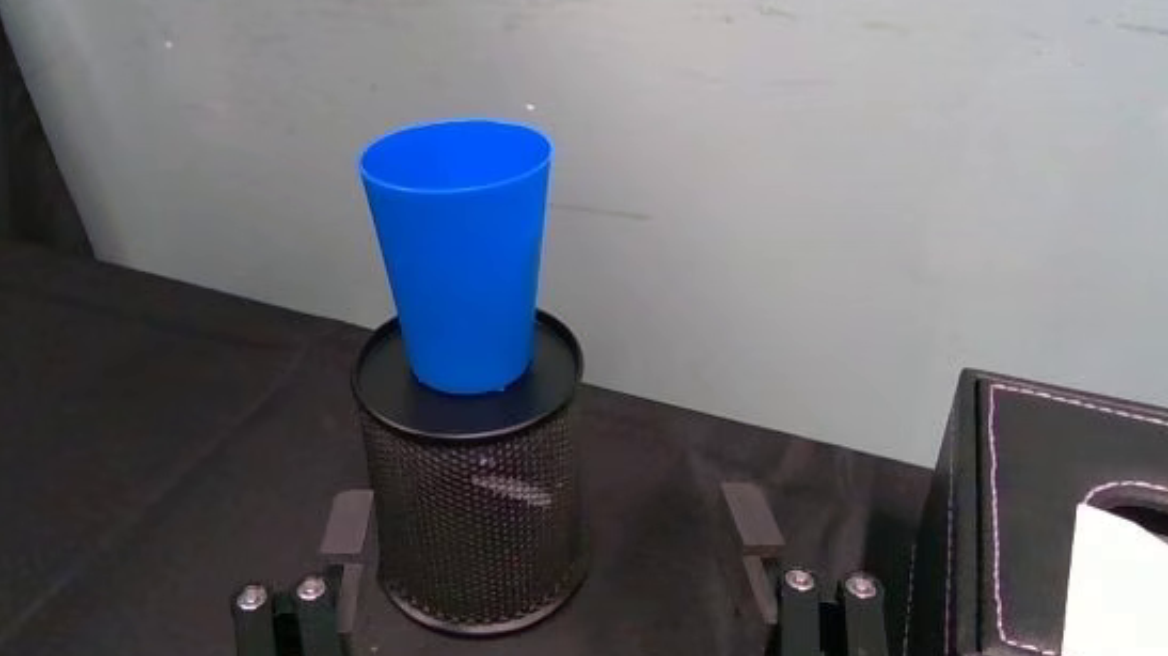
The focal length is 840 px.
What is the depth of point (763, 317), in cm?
72.8
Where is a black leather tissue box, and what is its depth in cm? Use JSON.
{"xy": [1030, 449], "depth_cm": 25.5}
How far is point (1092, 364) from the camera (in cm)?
63.1
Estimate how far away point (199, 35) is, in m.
0.854
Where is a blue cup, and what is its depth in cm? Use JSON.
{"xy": [451, 310], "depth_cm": 27.1}
